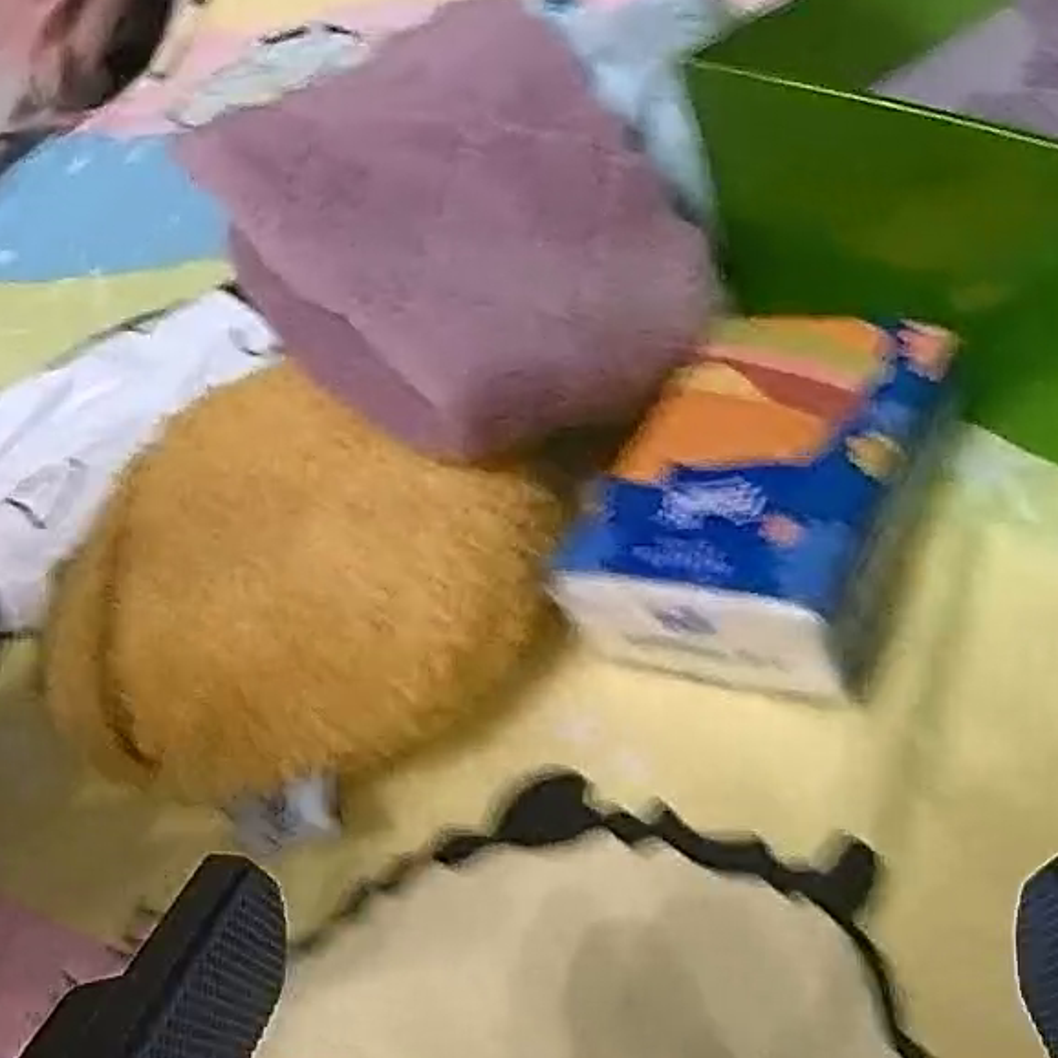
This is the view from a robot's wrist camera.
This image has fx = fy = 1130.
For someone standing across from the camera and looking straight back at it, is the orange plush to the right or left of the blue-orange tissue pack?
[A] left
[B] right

[B]

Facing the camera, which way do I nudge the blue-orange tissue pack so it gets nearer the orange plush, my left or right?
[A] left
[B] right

[B]

